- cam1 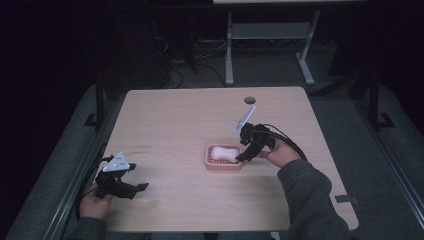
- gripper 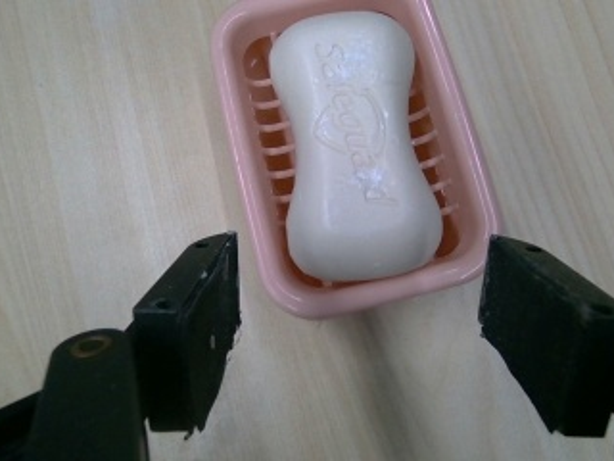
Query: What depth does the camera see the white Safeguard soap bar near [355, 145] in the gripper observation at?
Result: ~0.131 m
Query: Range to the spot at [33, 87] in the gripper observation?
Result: ~0.193 m
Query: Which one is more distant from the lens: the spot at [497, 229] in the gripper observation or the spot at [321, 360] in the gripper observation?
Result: the spot at [321, 360] in the gripper observation
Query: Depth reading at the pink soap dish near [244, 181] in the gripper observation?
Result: ~0.148 m
